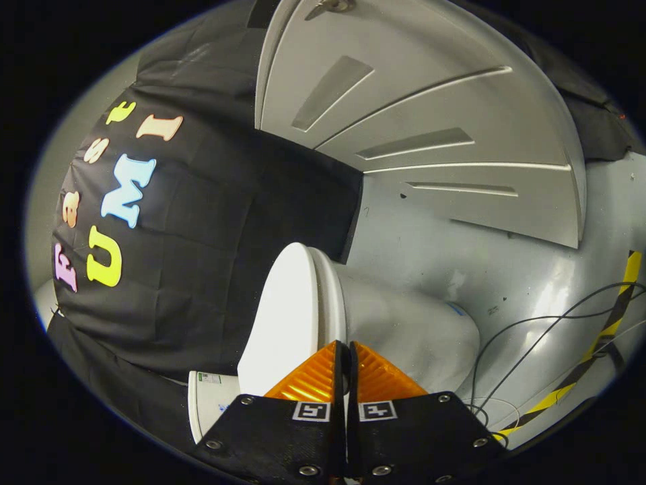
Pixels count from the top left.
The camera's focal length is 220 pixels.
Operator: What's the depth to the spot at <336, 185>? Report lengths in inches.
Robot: 48.6 in
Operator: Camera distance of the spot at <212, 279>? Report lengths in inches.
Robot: 37.6 in
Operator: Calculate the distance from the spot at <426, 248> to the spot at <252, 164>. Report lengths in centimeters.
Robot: 92.4 cm
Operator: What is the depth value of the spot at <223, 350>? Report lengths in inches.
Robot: 37.4 in
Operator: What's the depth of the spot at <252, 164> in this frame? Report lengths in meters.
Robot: 1.022 m
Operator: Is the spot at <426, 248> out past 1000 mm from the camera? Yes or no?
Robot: no
